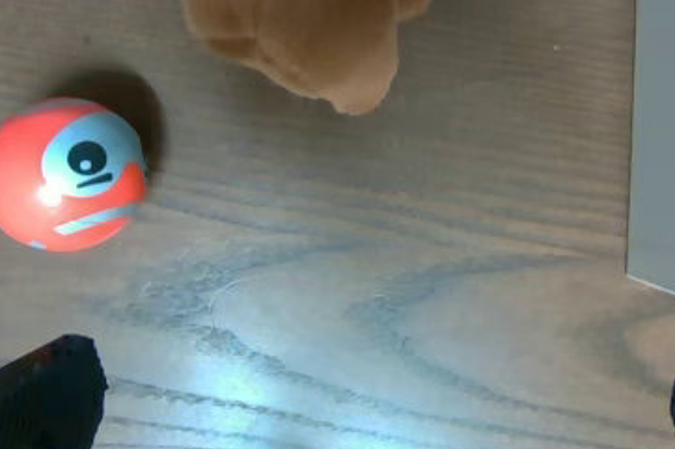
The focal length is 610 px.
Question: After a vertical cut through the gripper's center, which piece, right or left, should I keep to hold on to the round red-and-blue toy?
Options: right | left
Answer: left

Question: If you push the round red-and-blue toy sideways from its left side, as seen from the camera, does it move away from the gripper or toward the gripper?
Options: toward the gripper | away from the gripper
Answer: toward the gripper

